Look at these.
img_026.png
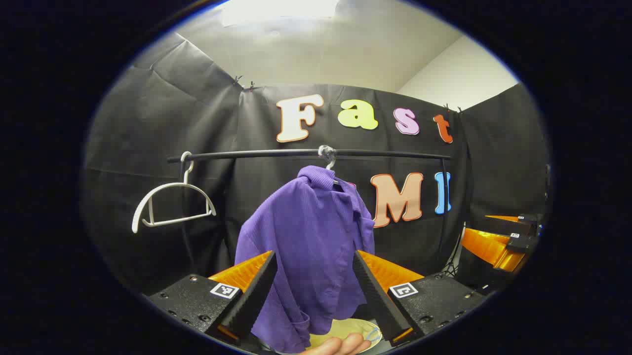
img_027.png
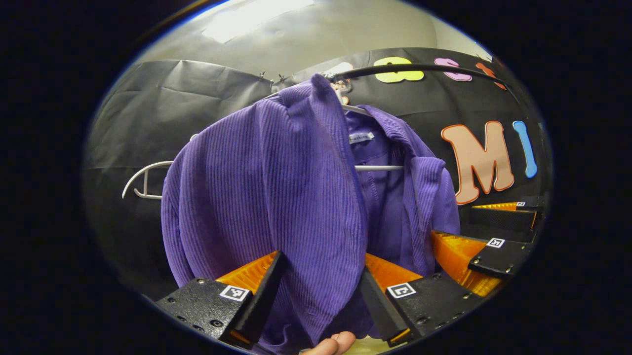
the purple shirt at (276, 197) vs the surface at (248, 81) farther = surface at (248, 81)
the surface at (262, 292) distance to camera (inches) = 2.5
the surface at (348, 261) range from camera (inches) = 3.6
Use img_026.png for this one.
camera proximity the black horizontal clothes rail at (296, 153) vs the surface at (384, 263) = surface at (384, 263)
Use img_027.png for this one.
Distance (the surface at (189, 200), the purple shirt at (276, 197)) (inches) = 2.8
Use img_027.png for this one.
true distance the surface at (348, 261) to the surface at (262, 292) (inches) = 2.3
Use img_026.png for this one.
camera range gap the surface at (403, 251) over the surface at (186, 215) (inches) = 9.3
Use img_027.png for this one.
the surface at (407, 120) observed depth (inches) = 17.4
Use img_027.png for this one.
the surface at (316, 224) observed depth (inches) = 4.1
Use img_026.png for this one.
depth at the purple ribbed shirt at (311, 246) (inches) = 9.4
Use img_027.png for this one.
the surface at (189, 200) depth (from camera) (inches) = 3.7
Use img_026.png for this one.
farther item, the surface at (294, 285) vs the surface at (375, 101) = surface at (375, 101)
